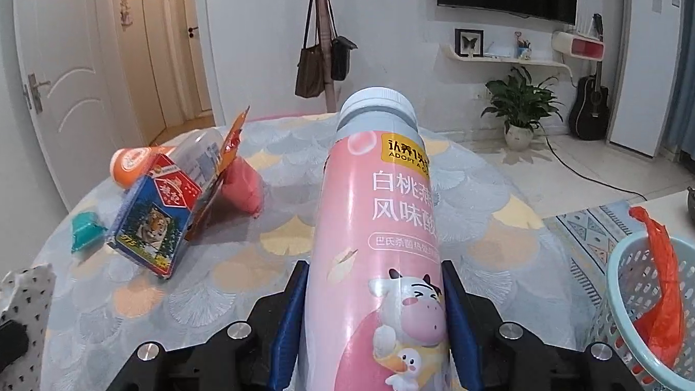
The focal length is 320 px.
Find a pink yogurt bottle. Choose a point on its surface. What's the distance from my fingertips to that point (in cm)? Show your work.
Where the fingertips would meet: at (380, 282), depth ≈ 12.9 cm
Pink yogurt bottle: at (376, 272), depth ≈ 9.0 cm
Ahead = object depth − fingertip depth = 9.0 − 12.9 = -3.9 cm
Right of the fingertips ≈ -0.1 cm
Down from the fingertips ≈ -1.4 cm
Total distance = √(ahead² + right² + down²) = √((-3.9)² + (-0.1)² + (-1.4)²) = 4.1 cm
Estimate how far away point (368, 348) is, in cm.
7.6
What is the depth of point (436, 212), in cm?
26.7
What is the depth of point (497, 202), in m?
0.272
